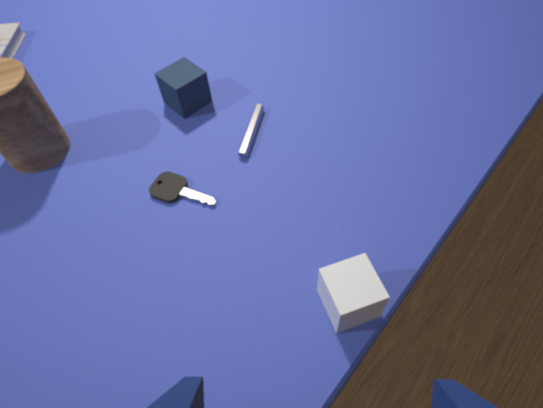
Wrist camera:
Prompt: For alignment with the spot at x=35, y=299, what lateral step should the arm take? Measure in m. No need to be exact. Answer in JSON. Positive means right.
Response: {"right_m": -0.15}

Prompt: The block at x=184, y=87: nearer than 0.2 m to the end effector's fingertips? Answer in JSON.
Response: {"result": false}

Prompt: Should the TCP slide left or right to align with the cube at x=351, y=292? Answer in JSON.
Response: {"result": "right"}

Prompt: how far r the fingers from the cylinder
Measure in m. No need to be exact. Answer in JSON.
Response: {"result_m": 0.26}

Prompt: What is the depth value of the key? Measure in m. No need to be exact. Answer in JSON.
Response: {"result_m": 0.28}

